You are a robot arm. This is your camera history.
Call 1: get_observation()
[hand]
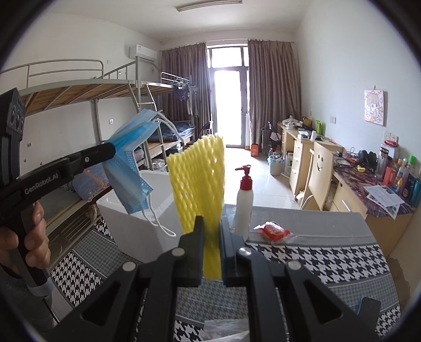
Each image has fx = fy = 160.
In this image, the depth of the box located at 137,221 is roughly 25cm.
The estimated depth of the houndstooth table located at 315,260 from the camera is 30cm.
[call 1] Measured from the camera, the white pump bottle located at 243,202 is 35cm away.
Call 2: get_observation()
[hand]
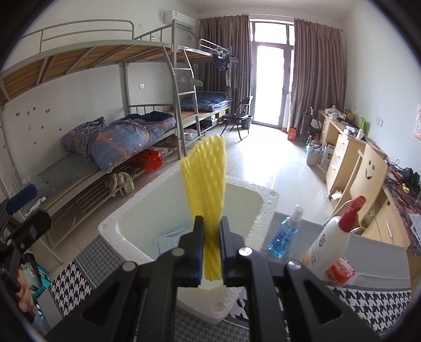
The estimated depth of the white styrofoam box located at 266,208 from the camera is 19cm.
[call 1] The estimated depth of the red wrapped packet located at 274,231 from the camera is 38cm.
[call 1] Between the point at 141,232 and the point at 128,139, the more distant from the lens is the point at 141,232.
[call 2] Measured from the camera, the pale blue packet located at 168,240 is 24cm away.
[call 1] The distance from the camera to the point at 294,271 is 6cm.
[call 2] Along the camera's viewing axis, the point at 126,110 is 210cm out.
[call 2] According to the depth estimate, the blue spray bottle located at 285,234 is 26cm from the camera.
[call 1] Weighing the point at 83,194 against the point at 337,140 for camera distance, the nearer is the point at 83,194.
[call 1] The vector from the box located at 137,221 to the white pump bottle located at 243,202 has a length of 22cm.
